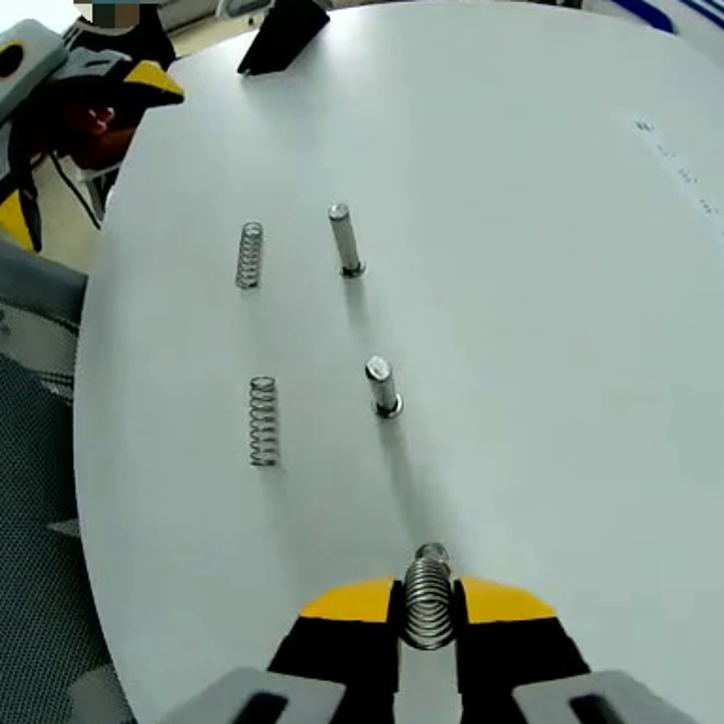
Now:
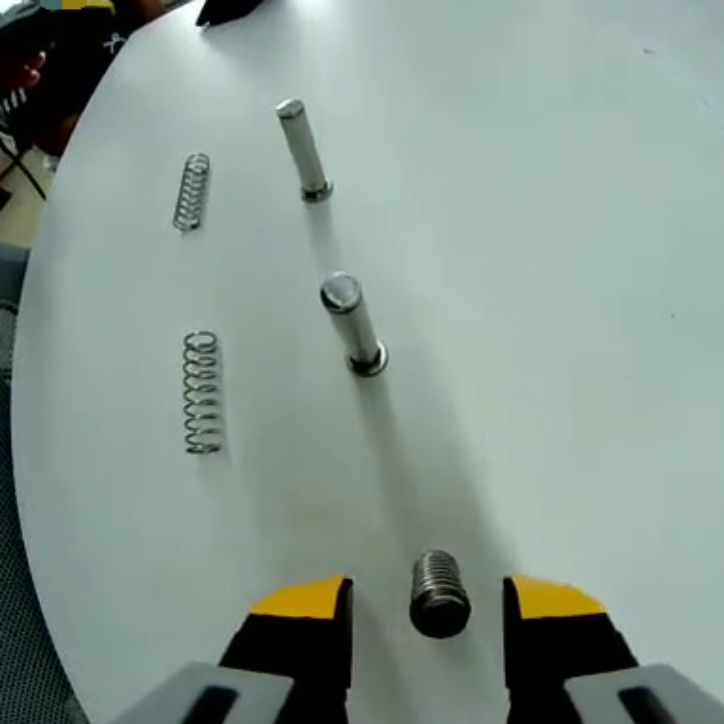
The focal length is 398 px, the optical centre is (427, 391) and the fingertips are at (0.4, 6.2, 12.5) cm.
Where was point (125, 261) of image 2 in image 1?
[189, 306]
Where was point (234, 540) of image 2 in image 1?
[284, 536]
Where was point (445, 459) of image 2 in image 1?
[443, 485]
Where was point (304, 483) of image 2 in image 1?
[340, 495]
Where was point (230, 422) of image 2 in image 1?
[283, 445]
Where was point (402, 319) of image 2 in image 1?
[414, 377]
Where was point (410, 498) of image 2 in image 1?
[422, 518]
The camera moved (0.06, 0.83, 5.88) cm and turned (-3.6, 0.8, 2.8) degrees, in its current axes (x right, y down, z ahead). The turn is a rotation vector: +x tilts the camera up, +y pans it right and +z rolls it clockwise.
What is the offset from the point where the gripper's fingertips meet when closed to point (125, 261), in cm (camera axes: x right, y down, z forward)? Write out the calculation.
Same point in image 1: (189, 306)
Lens distortion: too large to triangulate
Depth by eye ≈ 17.2 cm
Right of the camera ≈ -17.5 cm
Down from the camera ≈ -7.6 cm
Offset = (right, down, depth) - fingertips = (-17.5, -7.6, 17.2) - (0.4, 6.2, 12.5) = (-17.9, -13.8, 4.7) cm
Between the fingers? no
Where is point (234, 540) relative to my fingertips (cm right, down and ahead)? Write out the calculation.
Same point in image 1: (284, 536)
Lens distortion: too large to triangulate
Depth by eye ≈ 14.1 cm
Right of the camera ≈ -7.9 cm
Down from the camera ≈ 6.1 cm
Offset = (right, down, depth) - fingertips = (-7.9, 6.1, 14.1) - (0.4, 6.2, 12.5) = (-8.3, -0.1, 1.6) cm
Between the fingers? no
